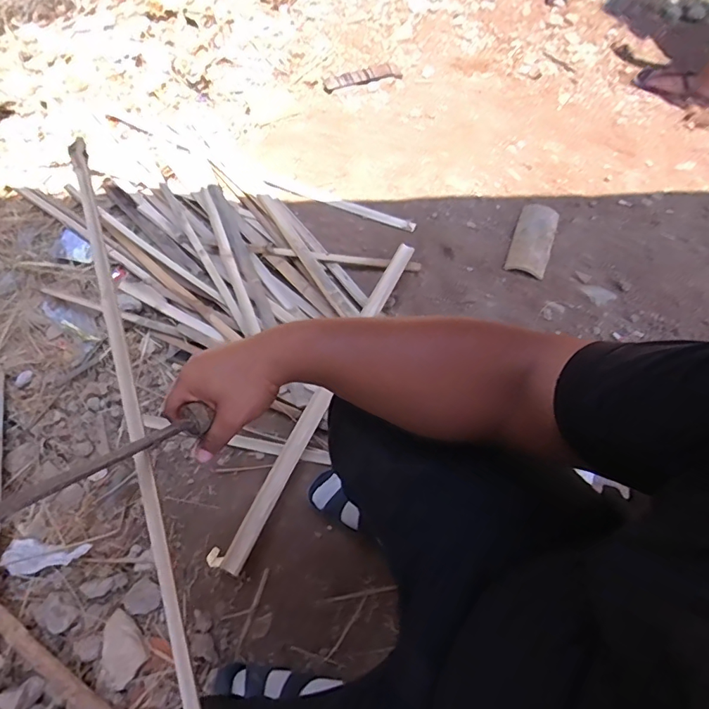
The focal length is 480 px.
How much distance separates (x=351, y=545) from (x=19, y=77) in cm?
161.3

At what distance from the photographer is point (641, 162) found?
1.19 meters

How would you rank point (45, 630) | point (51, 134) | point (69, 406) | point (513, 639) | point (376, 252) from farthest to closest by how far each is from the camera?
point (51, 134)
point (376, 252)
point (69, 406)
point (45, 630)
point (513, 639)

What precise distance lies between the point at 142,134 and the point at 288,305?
26.23 inches

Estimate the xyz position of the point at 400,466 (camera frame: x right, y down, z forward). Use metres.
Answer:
(0.044, 0.107, 0.460)

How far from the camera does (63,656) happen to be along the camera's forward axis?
2.398 feet

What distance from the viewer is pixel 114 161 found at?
1.20m

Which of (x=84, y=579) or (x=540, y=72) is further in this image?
(x=540, y=72)

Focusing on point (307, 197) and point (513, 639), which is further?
point (307, 197)

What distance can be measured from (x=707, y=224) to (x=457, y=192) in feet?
1.84

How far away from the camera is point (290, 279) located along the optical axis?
1.05 metres

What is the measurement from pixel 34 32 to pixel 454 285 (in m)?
1.59

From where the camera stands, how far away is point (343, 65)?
145.8cm

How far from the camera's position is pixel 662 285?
3.318ft

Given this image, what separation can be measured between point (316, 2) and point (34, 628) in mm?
1905

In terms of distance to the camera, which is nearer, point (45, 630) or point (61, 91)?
point (45, 630)

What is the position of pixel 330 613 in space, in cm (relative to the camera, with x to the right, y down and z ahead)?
(-3.8, 41.8, 77.6)

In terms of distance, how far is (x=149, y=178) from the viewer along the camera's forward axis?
1173mm

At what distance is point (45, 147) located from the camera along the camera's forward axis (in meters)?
1.23

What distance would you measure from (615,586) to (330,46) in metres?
1.64

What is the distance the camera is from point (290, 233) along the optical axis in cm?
108.9

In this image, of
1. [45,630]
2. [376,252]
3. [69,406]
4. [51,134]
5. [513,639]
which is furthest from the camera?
[51,134]

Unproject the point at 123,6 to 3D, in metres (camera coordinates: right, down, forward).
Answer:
(-0.740, -1.115, 1.541)
